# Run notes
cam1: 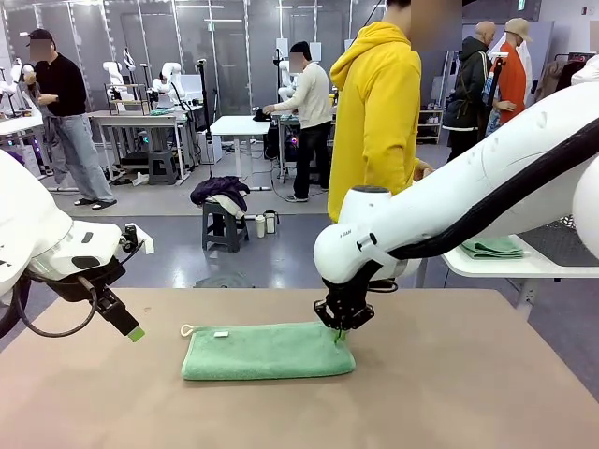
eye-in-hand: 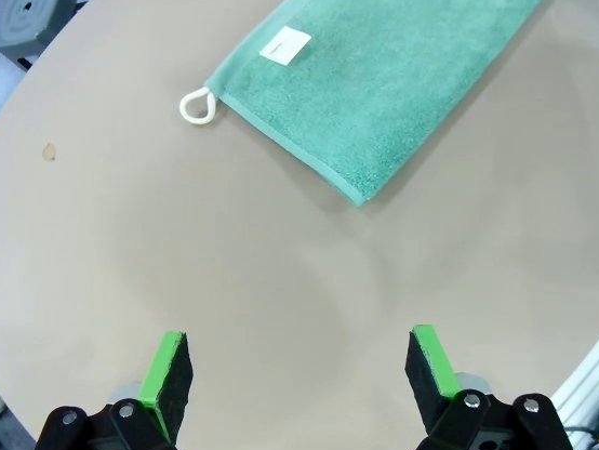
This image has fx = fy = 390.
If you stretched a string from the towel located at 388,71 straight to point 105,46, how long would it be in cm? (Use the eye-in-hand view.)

26.2 centimeters.

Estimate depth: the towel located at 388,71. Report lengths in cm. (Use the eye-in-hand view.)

29.8 centimeters.

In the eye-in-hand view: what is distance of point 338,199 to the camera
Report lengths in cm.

29.9 centimeters.

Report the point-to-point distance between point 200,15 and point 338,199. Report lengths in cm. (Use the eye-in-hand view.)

20.6 centimeters.

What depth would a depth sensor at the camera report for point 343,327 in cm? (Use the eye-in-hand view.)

29.7 centimeters.

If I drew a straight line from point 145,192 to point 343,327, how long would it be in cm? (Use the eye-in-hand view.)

19.5 centimeters.

